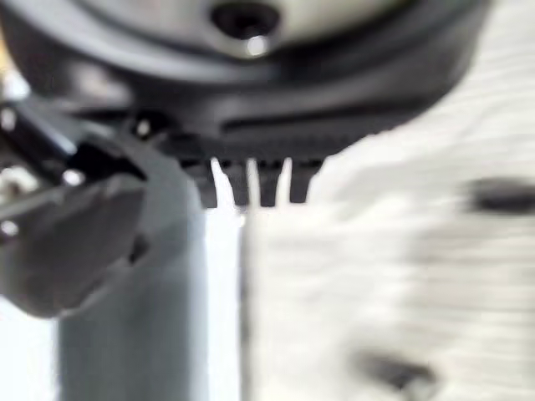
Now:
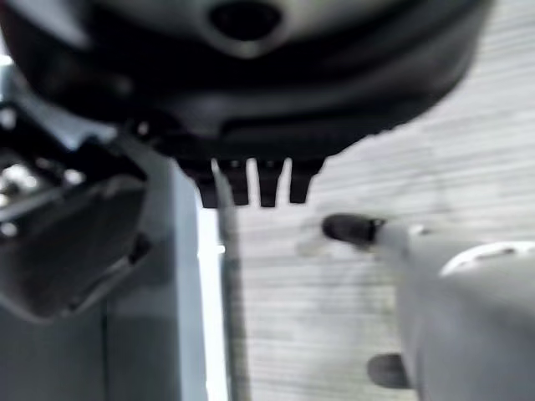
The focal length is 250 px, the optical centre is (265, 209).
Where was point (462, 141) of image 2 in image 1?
[508, 158]
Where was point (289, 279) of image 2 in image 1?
[315, 271]
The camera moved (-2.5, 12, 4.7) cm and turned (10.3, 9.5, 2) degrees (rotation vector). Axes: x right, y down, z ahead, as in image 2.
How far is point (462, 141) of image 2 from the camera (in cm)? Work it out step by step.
In image 1: (508, 158)
Lens distortion: small
Without the rotation = (508, 158) rotated by (-10.3, -9.5, -2) degrees = (433, 201)
Shift in y = 201 - 141 = 60 px
Pixels from centre = 201 - 209 = -8 px
Depth = (focal length * move down - pixels from centre * move ahead) / shift = (250 * 12 - (-8) * 4.7) / 60 = (3000 - (-37.6)) / 60 = 3037.6 / 60 = 50.6 cm
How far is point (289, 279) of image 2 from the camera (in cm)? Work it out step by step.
In image 1: (315, 271)
Lens distortion: small
Without the rotation = (315, 271) rotated by (-10.3, -9.5, -2) degrees = (278, 319)
Shift in y = 319 - 279 = 40 px
Pixels from centre = 319 - 209 = 110 px
Depth = (focal length * move down - pixels from centre * move ahead) / shift = (250 * 12 - 110 * 4.7) / 40 = (3000 - 517) / 40 = 2483 / 40 = 62.1 cm
